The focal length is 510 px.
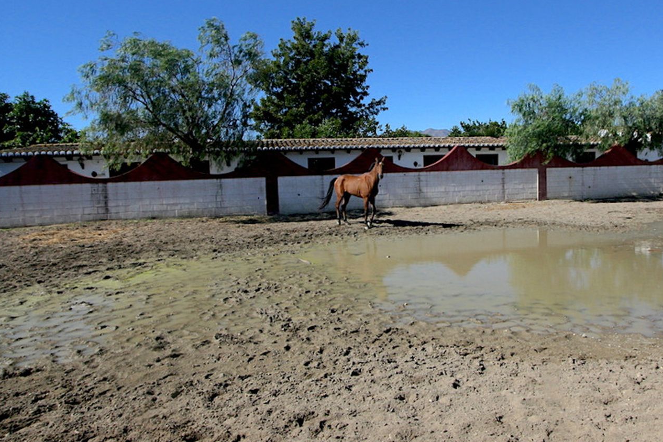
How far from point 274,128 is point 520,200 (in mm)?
20996

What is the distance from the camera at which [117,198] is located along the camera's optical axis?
689 inches

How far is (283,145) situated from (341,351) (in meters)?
17.8

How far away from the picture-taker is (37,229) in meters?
16.2

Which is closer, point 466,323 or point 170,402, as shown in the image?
point 170,402

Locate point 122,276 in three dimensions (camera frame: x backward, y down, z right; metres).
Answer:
(-9.53, 0.94, -3.60)

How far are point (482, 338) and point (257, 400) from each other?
96.1 inches

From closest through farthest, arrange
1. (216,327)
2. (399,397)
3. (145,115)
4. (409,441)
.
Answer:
(409,441) < (399,397) < (216,327) < (145,115)

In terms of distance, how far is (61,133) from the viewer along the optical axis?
37.1 metres

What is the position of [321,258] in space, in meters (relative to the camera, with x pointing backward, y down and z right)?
(-10.41, 0.74, -0.17)

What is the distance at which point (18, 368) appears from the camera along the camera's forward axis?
540 centimetres

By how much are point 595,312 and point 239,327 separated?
14.1 ft

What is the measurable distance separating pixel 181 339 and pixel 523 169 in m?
17.4

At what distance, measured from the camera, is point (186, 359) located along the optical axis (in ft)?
17.4

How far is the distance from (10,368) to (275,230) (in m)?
9.32

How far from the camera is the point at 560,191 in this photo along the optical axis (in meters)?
20.5

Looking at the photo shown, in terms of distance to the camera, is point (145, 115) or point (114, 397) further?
point (145, 115)

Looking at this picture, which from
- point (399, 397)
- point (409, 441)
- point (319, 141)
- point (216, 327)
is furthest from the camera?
point (319, 141)

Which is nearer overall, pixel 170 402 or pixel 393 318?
pixel 170 402

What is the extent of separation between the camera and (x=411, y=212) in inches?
694

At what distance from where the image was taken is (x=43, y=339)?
6259mm

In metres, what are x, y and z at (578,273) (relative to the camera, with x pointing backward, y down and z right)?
(-8.23, 0.88, 4.14)

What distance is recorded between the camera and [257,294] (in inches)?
303
